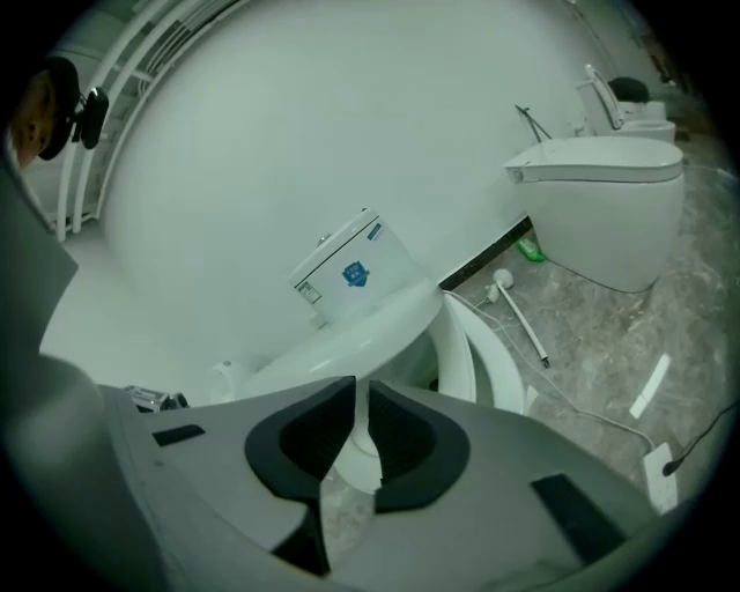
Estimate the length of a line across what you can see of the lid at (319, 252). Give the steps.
True size ≈ 30.4 cm
Edges: (290, 278), (371, 210)
Apparent size = √((371 − 290)² + (278 − 210)²) = 106 px
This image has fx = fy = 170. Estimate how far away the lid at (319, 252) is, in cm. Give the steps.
Distance = focal length × true size / apparent size = 170 × 30.4 / 106 = 48.8 cm
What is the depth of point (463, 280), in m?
0.99
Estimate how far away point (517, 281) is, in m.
0.72
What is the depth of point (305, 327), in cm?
103.8
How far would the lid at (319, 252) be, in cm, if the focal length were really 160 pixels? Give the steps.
Distance = focal length × true size / apparent size = 160 × 30.4 / 106 = 45.9 cm
